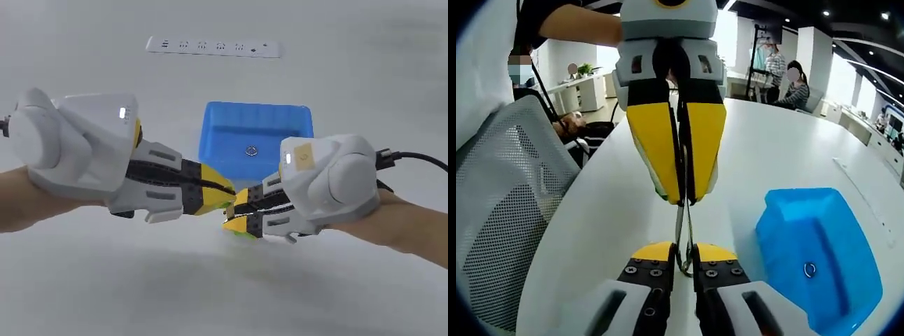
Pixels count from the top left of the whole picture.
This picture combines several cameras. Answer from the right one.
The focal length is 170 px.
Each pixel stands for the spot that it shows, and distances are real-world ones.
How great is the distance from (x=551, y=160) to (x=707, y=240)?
246 mm

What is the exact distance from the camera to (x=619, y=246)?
0.145 m

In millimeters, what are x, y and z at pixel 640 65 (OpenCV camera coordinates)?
(-26, -65, 89)

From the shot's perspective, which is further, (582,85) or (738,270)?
(582,85)

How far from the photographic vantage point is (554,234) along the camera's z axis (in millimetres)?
142

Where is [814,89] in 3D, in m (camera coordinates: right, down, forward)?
(1.738, -1.033, 1.428)

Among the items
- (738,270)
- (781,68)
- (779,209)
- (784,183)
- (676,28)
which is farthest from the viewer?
(781,68)

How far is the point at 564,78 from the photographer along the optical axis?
120.10 inches

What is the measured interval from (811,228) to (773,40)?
1.906 m

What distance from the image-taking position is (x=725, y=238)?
15.7 cm

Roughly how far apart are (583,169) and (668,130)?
0.230m

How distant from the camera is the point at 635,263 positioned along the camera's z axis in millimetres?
76

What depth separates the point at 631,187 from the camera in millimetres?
215

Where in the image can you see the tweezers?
(684,213)

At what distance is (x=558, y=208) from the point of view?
17.3 cm

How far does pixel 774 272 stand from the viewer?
109 mm

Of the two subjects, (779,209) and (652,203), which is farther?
(652,203)

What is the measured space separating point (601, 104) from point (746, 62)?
3565 millimetres
